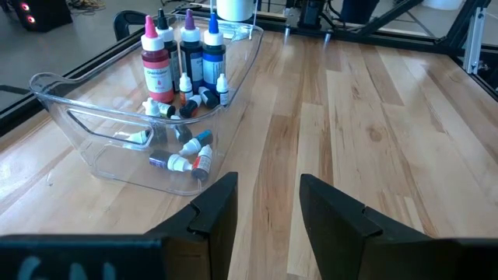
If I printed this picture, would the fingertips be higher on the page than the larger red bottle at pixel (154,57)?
no

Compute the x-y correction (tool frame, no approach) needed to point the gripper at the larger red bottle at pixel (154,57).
left by 5.5 inches, then up by 1.9 inches

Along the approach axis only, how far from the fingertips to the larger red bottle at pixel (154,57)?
10.0 inches

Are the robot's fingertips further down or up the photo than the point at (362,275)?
up

